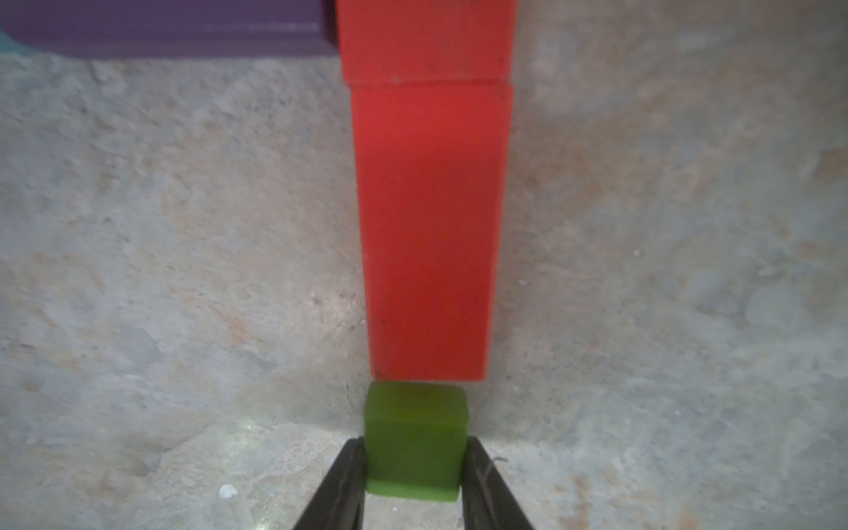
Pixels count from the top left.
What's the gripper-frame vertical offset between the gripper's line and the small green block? 0.011 m up
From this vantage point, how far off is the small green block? 0.085 m
